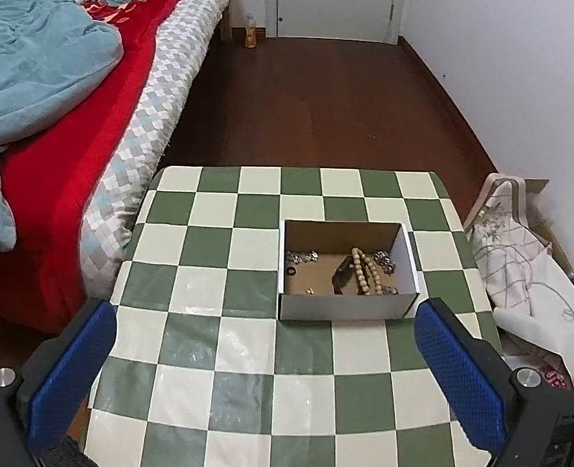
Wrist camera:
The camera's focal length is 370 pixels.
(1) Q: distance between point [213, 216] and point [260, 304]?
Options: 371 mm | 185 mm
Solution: 185 mm
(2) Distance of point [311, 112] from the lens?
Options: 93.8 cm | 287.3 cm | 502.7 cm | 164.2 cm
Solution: 164.2 cm
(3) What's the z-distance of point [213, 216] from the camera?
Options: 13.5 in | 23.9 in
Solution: 23.9 in
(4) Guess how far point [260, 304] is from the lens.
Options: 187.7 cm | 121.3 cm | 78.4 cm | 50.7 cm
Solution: 50.7 cm
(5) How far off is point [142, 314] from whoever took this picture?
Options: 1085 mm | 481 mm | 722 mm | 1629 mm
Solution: 481 mm
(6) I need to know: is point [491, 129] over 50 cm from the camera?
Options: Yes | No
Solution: Yes
